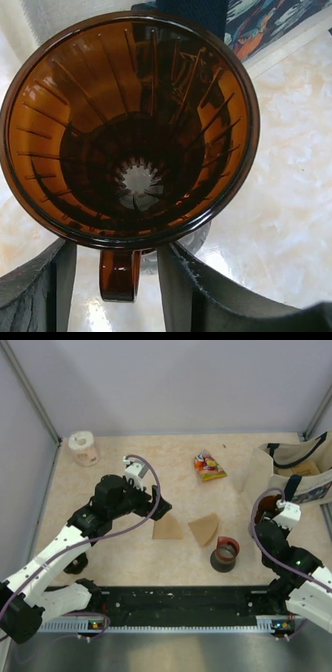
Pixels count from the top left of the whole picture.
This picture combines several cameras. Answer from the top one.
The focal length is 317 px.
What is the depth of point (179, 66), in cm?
14.3
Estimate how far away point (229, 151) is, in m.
0.126
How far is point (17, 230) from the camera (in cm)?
29.7
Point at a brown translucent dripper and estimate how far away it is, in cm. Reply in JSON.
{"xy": [129, 130], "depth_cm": 17.9}
